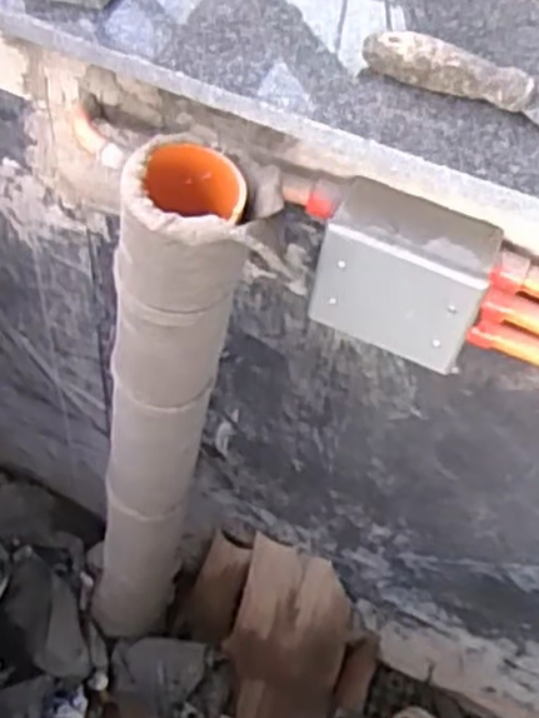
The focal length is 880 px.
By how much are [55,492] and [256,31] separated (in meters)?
1.06

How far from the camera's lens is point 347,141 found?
1.827 feet

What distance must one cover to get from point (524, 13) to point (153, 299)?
13.62 inches

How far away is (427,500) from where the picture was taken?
3.314 ft

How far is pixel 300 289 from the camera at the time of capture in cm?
80.2

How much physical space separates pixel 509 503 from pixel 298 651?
56.0 cm

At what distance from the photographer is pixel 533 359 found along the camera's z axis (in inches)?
27.47

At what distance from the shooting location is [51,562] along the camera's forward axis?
143.4 centimetres

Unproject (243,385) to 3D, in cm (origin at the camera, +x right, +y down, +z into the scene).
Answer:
(-3.0, 2.6, 98.6)

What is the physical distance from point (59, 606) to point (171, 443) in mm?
656

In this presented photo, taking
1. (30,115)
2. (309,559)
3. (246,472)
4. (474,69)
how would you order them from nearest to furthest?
(474,69), (30,115), (246,472), (309,559)

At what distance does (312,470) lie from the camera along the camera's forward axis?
1084 mm

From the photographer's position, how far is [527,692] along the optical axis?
1.30 meters

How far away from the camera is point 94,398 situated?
1.19m

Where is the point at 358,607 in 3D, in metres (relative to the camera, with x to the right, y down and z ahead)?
(0.121, 0.337, 1.329)

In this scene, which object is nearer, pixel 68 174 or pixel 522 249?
pixel 522 249

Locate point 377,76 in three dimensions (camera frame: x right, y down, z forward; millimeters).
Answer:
(73, -190, 578)

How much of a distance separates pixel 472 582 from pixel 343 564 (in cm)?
18.9

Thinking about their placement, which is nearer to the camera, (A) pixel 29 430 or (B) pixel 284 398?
(B) pixel 284 398

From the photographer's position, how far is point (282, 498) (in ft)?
3.86

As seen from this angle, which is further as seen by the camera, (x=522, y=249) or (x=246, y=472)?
(x=246, y=472)

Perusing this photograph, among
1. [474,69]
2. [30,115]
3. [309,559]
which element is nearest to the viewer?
[474,69]

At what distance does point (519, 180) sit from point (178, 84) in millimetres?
232
